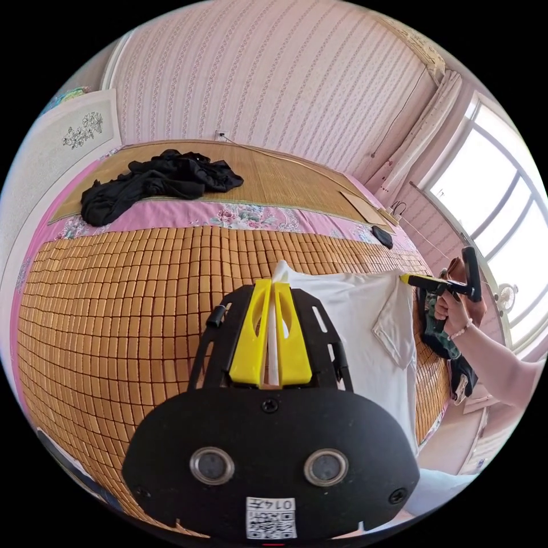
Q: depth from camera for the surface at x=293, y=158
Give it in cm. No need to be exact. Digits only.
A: 113
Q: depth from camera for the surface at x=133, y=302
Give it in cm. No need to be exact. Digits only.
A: 26
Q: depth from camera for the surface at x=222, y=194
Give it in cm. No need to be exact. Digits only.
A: 54
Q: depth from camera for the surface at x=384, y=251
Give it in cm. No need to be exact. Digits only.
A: 71
